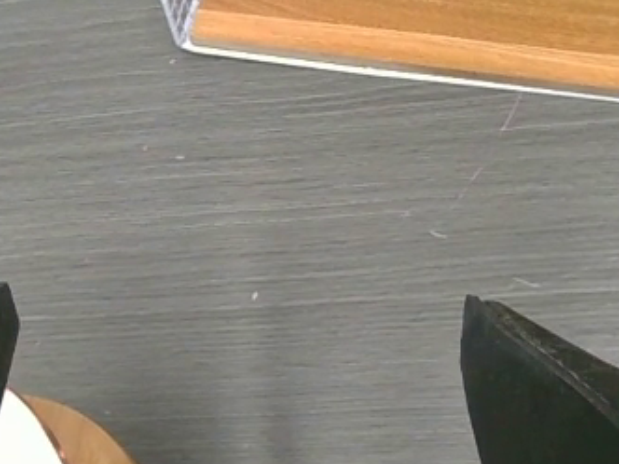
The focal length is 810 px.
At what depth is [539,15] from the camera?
0.438 meters

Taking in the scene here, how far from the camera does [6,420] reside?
0.204m

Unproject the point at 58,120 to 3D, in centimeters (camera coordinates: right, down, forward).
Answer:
(-14.5, -6.5, 45.5)

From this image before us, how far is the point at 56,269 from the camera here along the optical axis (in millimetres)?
419

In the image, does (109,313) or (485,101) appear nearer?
(109,313)

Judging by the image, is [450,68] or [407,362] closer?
[407,362]

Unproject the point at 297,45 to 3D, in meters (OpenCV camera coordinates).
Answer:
(-0.008, -0.104, 0.448)

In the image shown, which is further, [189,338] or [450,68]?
[450,68]

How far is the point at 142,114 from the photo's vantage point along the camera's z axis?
1.482ft

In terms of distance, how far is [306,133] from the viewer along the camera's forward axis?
437 mm

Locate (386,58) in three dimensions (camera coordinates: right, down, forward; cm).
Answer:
(4.1, -9.4, 43.9)

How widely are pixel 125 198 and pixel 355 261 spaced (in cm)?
12.9

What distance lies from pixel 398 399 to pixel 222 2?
243mm

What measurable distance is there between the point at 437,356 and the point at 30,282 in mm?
212

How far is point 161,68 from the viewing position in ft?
1.517

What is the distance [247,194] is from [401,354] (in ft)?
0.381

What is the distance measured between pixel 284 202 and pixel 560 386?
322 millimetres

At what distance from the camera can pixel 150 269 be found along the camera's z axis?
0.414m

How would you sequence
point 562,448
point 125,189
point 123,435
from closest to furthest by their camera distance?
point 562,448
point 123,435
point 125,189

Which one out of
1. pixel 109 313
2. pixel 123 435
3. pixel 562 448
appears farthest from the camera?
pixel 109 313

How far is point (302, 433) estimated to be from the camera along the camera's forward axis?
376mm

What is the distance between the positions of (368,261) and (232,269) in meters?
0.069

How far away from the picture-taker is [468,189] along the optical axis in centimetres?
41.6
